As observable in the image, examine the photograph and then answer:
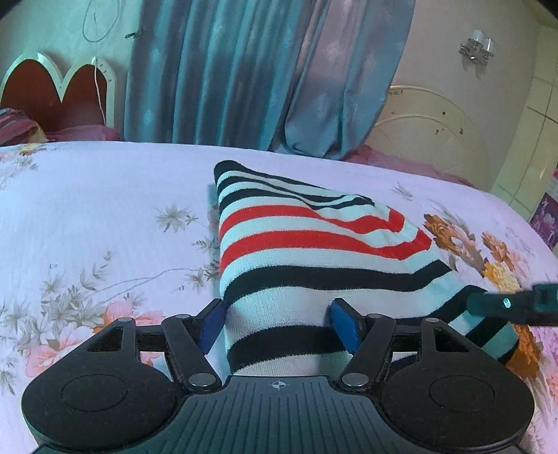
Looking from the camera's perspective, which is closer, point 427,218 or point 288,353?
point 288,353

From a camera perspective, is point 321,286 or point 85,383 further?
point 321,286

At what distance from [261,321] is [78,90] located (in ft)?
5.507

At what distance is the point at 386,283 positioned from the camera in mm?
178

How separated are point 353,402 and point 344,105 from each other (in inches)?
60.00

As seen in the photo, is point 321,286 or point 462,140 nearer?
point 321,286

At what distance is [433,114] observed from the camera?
1467 millimetres

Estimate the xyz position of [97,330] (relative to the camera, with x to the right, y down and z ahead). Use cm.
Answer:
(-13.1, 6.4, 14.8)

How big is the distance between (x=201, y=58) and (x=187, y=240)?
1286 millimetres

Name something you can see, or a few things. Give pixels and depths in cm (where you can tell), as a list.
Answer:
- small striped garment (314, 251)
- pale tiled wall (530, 140)
- red scalloped headboard (59, 94)
- floral bedsheet (87, 210): 23.9 cm

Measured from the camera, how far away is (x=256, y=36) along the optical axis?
1.044m

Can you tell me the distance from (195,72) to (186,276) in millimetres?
1322

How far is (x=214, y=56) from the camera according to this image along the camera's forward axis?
1060 mm

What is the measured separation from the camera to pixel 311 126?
1.341 metres

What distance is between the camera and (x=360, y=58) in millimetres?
1133

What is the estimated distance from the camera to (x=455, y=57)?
1.195m

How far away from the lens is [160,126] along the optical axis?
4.073 ft

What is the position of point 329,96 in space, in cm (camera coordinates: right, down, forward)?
(28.3, -79.7, 126.7)
